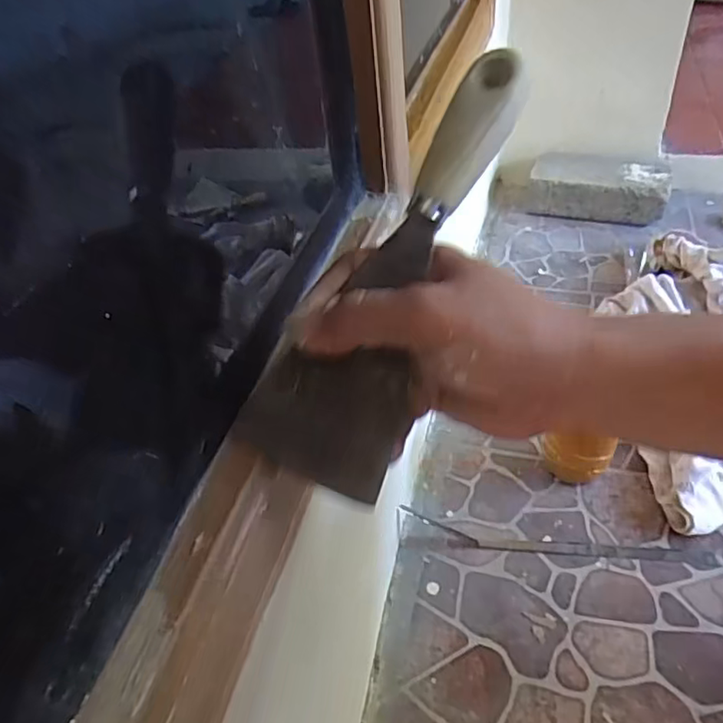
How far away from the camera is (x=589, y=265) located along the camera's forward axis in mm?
866

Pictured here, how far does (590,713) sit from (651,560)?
15.1 centimetres

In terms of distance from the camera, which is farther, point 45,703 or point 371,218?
point 371,218

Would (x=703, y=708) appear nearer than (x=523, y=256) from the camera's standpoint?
Yes

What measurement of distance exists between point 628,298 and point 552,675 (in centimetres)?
47.7

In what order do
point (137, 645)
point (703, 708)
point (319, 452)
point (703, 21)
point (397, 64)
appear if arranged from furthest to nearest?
point (703, 21) > point (703, 708) > point (397, 64) > point (319, 452) > point (137, 645)

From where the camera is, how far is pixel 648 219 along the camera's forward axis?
0.93 meters

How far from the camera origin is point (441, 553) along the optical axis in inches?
22.05

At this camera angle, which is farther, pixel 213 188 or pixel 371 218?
pixel 213 188

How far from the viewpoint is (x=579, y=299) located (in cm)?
81.5

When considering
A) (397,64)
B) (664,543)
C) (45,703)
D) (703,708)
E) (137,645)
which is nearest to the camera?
(45,703)

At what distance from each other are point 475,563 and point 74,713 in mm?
424

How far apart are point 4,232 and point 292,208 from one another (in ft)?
5.14

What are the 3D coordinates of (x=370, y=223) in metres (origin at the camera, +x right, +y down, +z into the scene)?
(0.006, -0.087, 0.379)

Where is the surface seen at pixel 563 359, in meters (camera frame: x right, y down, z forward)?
(0.076, -0.001, 0.224)

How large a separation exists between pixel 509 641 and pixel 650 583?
13.8 centimetres

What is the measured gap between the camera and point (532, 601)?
0.52 m

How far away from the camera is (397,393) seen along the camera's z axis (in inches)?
9.38

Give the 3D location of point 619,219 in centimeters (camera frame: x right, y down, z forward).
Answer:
(40.3, -22.2, 93.5)

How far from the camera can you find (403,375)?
0.24m

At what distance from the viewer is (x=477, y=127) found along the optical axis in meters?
0.26

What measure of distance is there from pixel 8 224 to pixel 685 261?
7.079 ft

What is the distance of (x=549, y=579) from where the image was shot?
53.3 cm
